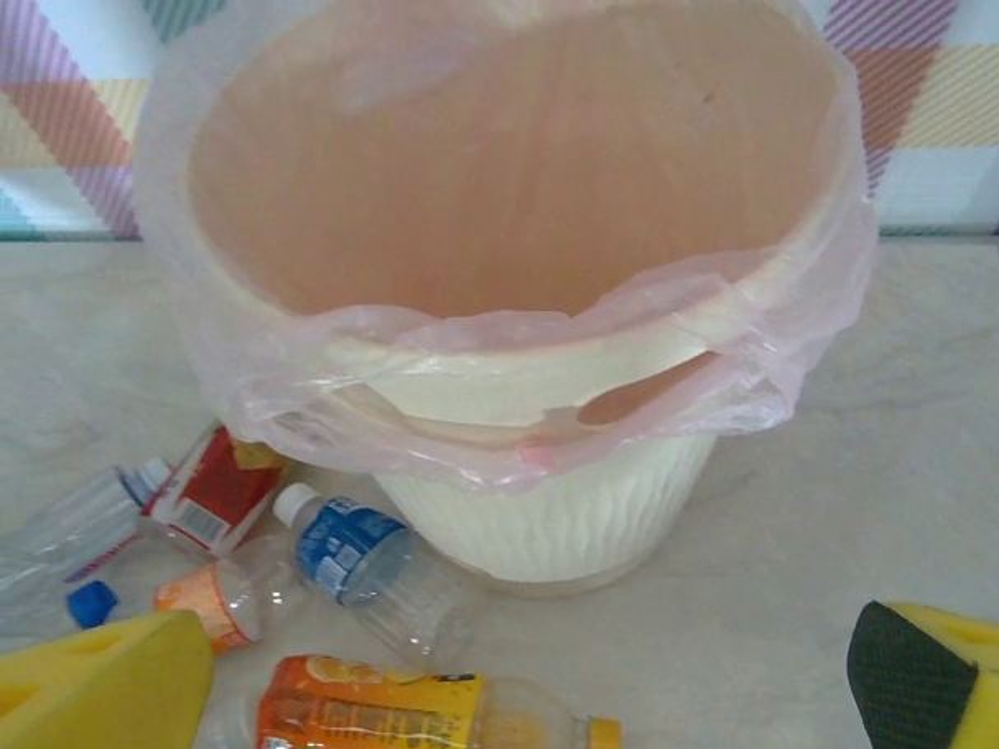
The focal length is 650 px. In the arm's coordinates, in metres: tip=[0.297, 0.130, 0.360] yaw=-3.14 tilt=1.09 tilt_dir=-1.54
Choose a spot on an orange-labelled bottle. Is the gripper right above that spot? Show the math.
Orange-labelled bottle: at (371, 716)
Spot straight below the gripper: below the picture
Offset right in the picture ≈ -0.106 m
Offset up in the picture ≈ 0.040 m
Picture right, in the arm's axes = (cos(yaw), sin(yaw)) = (cos(-3.14), sin(-3.14)) = (-1.000, -0.002)
Picture up, in the arm's axes = (-sin(yaw), cos(yaw)) = (0.002, -1.000)
Move = offset right × picture right + offset up × picture up = -0.106 × (-1.000, -0.002) + 0.040 × (0.002, -1.000) = (0.106, -0.040) m
New position = tip + move = (0.297, 0.130) + (0.106, -0.040) = (0.403, 0.090) m
Length of the move = √(0.106² + (-0.040)²) = 0.113 m
Lined up (within 0.02 m)? 0.113 ≥ 0.02, so no
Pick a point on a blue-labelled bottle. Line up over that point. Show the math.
Blue-labelled bottle: at (354, 552)
Spot straight below the gripper: below the picture
Offset right in the picture ≈ -0.128 m
Offset up in the picture ≈ 0.136 m
Picture right, in the arm's axes = (cos(yaw), sin(yaw)) = (cos(-3.14), sin(-3.14)) = (-1.000, -0.002)
Picture up, in the arm's axes = (-sin(yaw), cos(yaw)) = (0.002, -1.000)
Move = offset right × picture right + offset up × picture up = -0.128 × (-1.000, -0.002) + 0.136 × (0.002, -1.000) = (0.128, -0.136) m
New position = tip + move = (0.297, 0.130) + (0.128, -0.136) = (0.425, -0.006) m
Length of the move = √(0.128² + (-0.136)²) = 0.187 m
Lined up before the move (within 0.02 m)? 0.187 ≥ 0.02, so no
